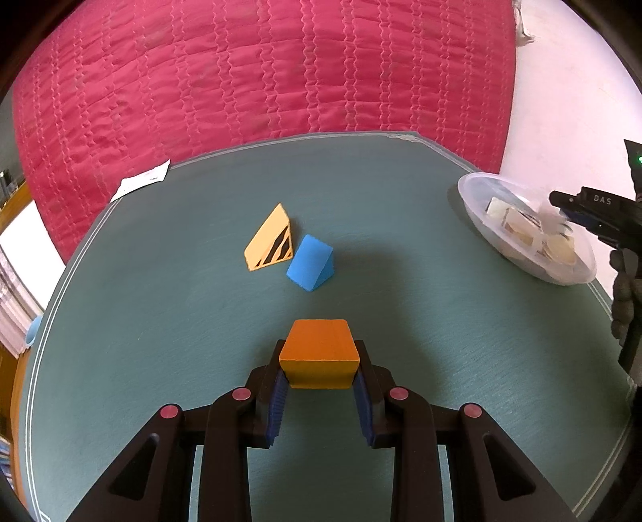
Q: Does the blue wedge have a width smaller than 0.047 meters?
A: yes
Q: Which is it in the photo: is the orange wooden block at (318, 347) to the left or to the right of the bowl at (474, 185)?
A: left
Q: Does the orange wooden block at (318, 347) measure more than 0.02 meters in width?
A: yes
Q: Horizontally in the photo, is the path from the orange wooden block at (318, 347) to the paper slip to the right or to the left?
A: left
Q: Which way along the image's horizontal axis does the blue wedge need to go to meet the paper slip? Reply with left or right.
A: left
